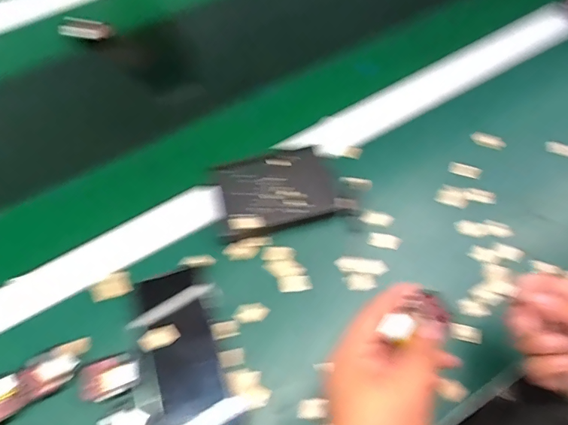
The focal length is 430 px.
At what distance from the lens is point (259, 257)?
18.08 inches

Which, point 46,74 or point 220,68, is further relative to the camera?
point 220,68

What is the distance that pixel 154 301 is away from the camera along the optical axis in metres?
0.45

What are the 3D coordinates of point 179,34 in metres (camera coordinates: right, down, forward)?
(-0.254, -0.435, 1.071)

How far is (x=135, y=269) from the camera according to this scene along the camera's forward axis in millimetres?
467

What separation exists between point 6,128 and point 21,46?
15.9 cm

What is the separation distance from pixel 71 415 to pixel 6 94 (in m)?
0.62

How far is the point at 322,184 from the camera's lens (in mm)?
486

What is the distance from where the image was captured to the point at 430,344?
32.4 centimetres

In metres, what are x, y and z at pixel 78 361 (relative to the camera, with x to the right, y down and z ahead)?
(-0.196, 0.143, 0.424)

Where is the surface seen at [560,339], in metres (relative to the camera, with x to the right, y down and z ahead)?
(0.205, 0.094, 0.309)

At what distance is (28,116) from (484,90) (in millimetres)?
784

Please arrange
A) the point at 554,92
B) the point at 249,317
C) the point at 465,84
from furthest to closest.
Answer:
the point at 465,84 > the point at 554,92 > the point at 249,317

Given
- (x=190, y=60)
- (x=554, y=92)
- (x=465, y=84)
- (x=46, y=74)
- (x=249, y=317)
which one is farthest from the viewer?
(x=190, y=60)

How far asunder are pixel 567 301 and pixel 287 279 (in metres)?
0.25

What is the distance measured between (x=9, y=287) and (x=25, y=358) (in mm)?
78

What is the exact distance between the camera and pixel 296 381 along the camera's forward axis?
408mm

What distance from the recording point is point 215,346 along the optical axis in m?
0.42

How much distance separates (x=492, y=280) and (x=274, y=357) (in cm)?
23.7

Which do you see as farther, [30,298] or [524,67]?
[524,67]

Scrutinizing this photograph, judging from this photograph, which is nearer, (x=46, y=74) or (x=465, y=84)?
(x=465, y=84)

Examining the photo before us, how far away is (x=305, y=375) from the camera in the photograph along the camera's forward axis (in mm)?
411

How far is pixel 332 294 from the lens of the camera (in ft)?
1.45
